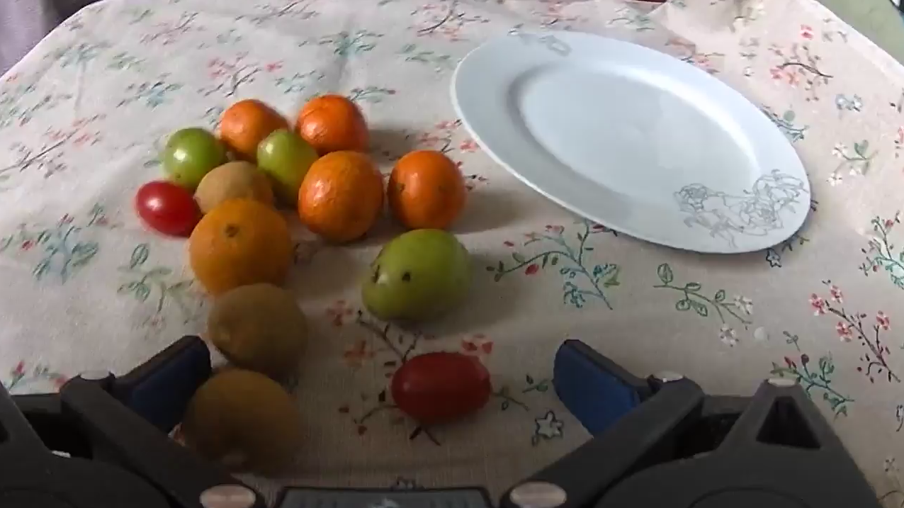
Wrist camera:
(1) What distance separates the floral-clothed desk seen at (36, 254) from the camera, in inches?
Solution: 7.2 in
(2) how wide would u say the red oval tomato seen at (439, 385) is
[inches]
Solution: 1.1 in
(3) Okay, the bare white plate seen at (631, 140) versus the red oval tomato seen at (439, 385): which one's closer to the camera?
Solution: the red oval tomato
(4) Measure how far the floral-clothed desk seen at (36, 254) and the red oval tomato seen at (439, 385) are from each other. [inches]
Solution: 6.6 in
